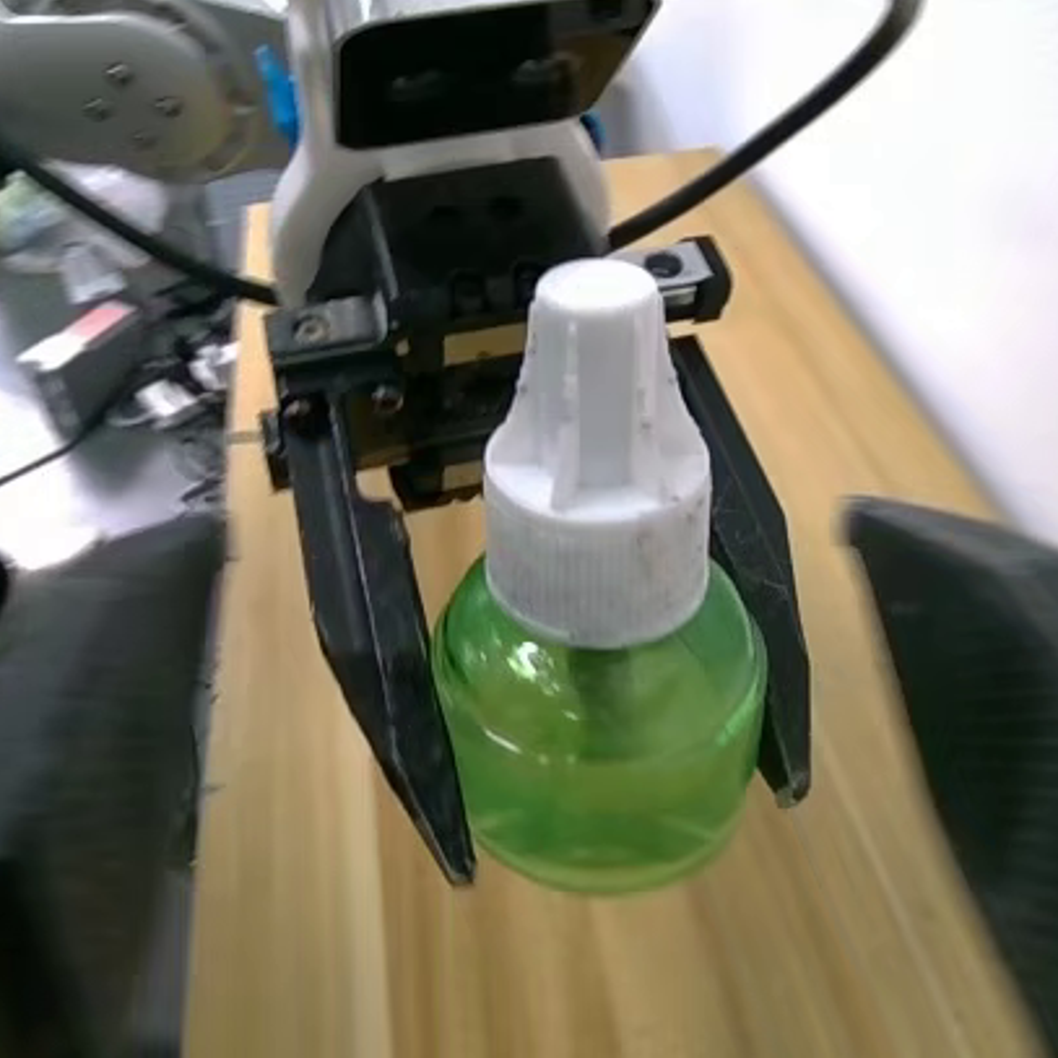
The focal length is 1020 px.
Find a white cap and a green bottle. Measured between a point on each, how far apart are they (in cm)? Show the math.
White cap: at (596, 461), depth ≈ 10.1 cm
Green bottle: at (596, 653), depth ≈ 11.2 cm
Gap across the image ≈ 2.1 cm
Depth gap = 11.2 - 10.1 = 1.1 cm
Distance = √(gap across the image² + depth gap²) = √(2.1² + 1.1²) = 2.4 cm
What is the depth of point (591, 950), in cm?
28.2
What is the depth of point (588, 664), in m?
0.112
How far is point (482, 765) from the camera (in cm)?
12.3
